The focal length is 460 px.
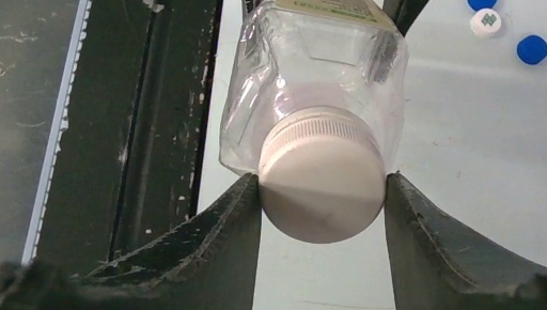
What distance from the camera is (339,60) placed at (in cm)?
17.5

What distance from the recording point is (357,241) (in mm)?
417

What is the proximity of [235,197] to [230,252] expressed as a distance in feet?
0.07

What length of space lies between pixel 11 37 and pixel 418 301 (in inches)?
18.56

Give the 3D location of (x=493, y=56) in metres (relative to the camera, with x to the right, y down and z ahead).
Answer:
(0.233, -0.104, 0.459)

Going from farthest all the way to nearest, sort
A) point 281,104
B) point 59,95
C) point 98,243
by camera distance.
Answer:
point 59,95, point 98,243, point 281,104

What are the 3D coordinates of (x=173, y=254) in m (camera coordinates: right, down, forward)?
(-0.018, 0.018, 0.087)

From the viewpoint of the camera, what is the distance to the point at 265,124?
6.45 inches

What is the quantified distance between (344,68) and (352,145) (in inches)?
2.10

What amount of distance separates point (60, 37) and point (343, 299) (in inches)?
14.00

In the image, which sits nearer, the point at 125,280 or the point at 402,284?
the point at 125,280

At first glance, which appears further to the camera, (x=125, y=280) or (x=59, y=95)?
(x=59, y=95)

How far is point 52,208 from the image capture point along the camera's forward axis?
0.41 metres

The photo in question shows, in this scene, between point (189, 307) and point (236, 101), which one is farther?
point (236, 101)

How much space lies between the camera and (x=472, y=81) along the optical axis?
1.485 ft

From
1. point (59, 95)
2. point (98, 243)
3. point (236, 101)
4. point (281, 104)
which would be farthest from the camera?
point (59, 95)

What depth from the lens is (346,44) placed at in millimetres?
178

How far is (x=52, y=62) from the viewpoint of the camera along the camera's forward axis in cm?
44.4

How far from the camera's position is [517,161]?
43.4 centimetres

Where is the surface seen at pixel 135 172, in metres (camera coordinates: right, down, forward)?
(-0.121, 0.015, 0.425)

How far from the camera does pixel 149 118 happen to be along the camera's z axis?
436 millimetres

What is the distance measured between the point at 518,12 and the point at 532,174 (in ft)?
0.60

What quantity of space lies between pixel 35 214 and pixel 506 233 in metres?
0.42
